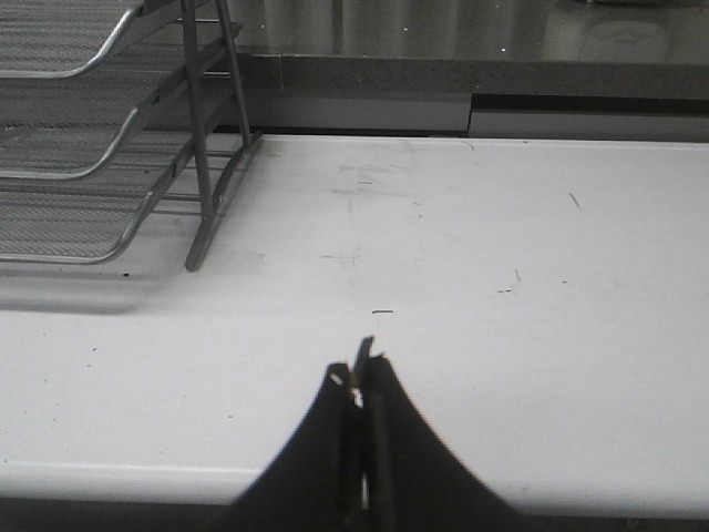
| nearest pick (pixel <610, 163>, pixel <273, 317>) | Pixel <273, 317> |
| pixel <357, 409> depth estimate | 9.2 centimetres |
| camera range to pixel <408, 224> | 49.8 centimetres |
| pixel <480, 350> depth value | 35.9 centimetres |
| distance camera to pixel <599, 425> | 30.9 centimetres |
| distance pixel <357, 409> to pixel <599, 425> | 26.7 centimetres |
